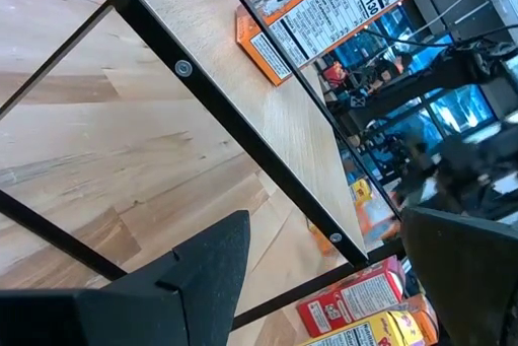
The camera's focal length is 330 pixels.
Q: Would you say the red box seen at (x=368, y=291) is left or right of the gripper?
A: Right, that's it.
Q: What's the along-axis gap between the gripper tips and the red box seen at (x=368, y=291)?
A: Something like 8.0 inches.
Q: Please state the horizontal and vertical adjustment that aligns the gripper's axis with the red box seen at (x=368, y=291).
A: The gripper should go 2.9 inches to the right and 8.0 inches down.
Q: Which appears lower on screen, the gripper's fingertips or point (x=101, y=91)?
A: In the image, the gripper's fingertips appear lower than point (x=101, y=91).
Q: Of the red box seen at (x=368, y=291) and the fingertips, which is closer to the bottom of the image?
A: The red box seen at (x=368, y=291) is closer to the bottom edge than the fingertips.
